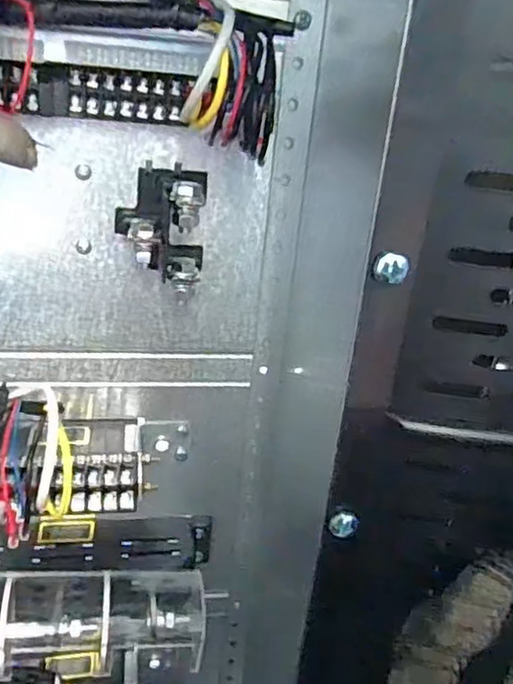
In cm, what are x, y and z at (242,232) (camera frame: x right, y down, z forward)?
(-0.8, -6.4, 37.3)

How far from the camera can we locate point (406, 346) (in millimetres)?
214

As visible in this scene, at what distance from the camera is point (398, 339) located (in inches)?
8.38

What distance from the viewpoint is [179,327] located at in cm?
38.7

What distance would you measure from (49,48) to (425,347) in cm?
24.1

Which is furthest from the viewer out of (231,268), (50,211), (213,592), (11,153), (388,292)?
(213,592)

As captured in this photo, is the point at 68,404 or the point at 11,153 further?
the point at 68,404

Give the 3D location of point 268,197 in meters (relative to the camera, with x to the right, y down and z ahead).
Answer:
(0.007, -0.083, 0.367)

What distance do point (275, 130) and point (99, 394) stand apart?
190 mm

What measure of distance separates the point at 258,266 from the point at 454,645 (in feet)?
0.782

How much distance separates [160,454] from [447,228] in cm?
27.2

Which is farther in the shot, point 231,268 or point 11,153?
point 231,268

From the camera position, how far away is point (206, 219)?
365 millimetres

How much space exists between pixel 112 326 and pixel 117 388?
0.042 metres

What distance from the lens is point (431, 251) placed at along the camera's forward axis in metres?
0.201

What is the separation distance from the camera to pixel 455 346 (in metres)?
0.215

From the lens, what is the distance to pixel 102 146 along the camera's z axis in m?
0.338

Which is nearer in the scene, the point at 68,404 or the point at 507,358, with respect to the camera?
the point at 507,358

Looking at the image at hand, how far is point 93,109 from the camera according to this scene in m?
0.318

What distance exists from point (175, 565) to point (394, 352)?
0.254 metres

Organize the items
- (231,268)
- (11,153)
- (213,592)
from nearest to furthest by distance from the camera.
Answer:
(11,153), (231,268), (213,592)

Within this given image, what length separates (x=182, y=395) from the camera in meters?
0.409

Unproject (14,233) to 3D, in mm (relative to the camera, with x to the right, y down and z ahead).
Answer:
(-134, -60, 348)
